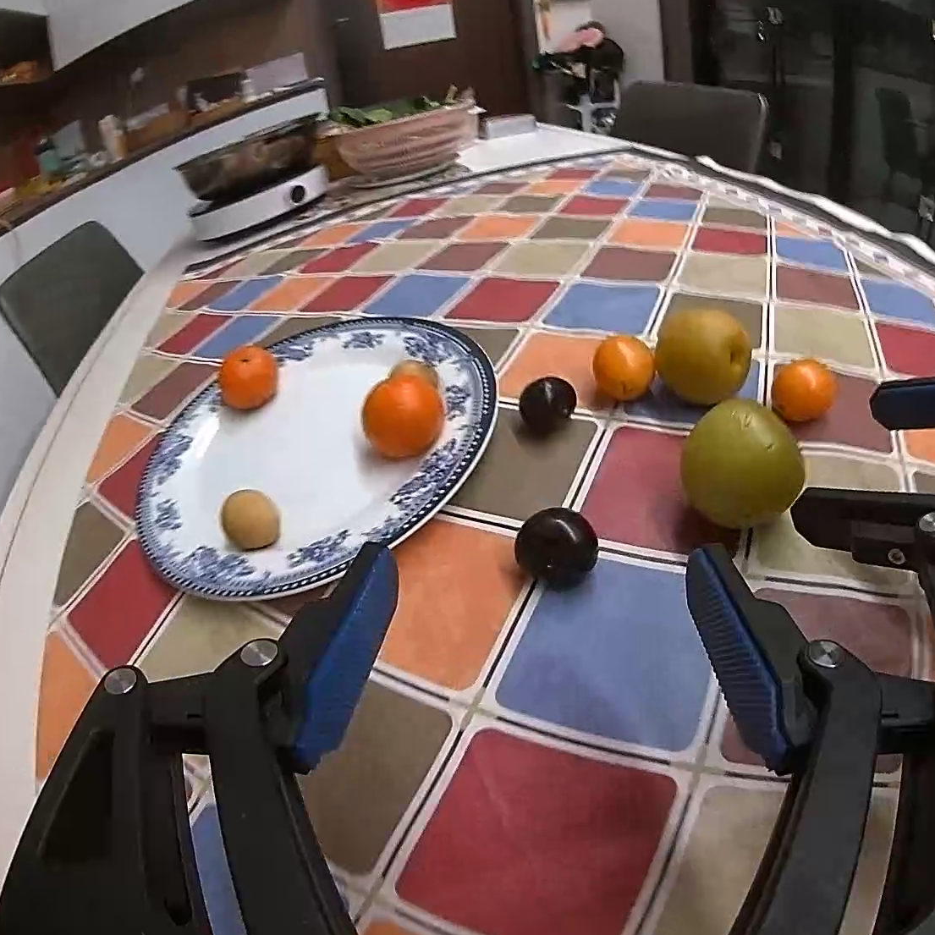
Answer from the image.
**Should a rope on the blue-and-white plate at (x=305, y=451) be pulled leftwards to centre it in the frame? Return JSON.**
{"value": "no"}

**If this image were projected onto a see-through screen, is the blue-and-white plate at (x=305, y=451) on the left or right for viewers on the projector's side? Return JSON.**
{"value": "left"}

